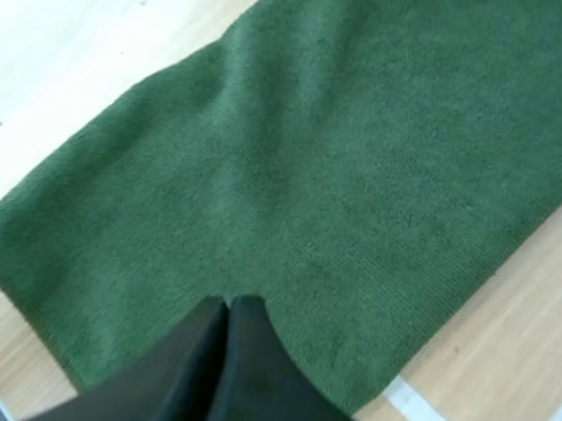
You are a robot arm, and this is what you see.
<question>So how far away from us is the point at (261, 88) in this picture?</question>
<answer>roughly 30.0 cm</answer>
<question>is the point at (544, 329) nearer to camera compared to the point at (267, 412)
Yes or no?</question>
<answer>no</answer>
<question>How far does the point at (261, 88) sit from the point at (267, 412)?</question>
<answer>roughly 25.1 cm</answer>
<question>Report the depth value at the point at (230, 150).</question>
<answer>roughly 29.0 cm</answer>
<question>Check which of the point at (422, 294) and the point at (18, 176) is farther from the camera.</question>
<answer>the point at (18, 176)</answer>
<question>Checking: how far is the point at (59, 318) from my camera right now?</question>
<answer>roughly 27.4 cm</answer>
